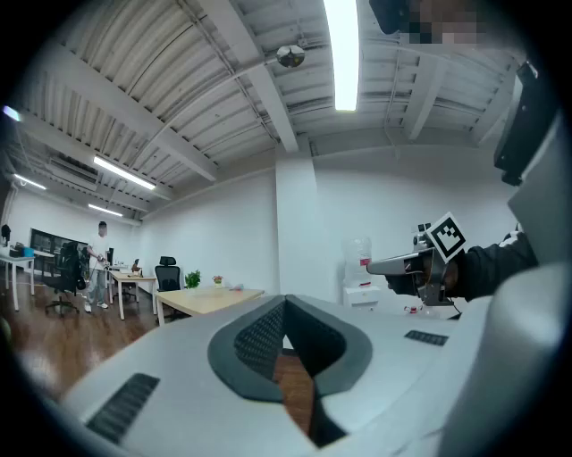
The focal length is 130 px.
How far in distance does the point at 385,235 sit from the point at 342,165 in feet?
5.335

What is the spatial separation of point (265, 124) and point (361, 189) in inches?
91.03

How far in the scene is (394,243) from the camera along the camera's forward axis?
203.1 cm

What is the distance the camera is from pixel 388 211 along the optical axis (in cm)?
214.6

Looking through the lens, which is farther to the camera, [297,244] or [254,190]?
[254,190]

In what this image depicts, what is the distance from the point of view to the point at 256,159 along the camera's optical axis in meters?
3.067

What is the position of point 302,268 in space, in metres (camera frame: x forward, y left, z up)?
(2.142, -0.266, -0.645)

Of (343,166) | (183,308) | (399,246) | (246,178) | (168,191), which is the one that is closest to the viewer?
(183,308)

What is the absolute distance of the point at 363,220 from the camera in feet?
7.433

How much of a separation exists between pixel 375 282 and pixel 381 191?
1692 millimetres

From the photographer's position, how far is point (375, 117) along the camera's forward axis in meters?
2.073

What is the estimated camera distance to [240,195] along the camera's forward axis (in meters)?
3.162

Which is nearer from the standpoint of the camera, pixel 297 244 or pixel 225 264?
pixel 297 244

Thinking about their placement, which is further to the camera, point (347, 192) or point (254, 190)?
point (254, 190)

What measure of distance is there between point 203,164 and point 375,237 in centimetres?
416.8

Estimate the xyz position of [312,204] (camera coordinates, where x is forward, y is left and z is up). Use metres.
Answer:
(2.272, -0.450, 0.415)

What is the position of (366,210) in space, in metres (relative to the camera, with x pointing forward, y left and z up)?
(2.274, -1.496, 0.348)

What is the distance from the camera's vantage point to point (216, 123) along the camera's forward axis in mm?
2164

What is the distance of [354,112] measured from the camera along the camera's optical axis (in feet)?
6.775

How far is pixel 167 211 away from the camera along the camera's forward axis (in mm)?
4360

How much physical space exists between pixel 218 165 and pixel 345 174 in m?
3.333

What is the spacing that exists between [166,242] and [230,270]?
3376mm

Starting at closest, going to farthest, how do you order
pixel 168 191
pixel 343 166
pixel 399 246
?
pixel 399 246
pixel 343 166
pixel 168 191
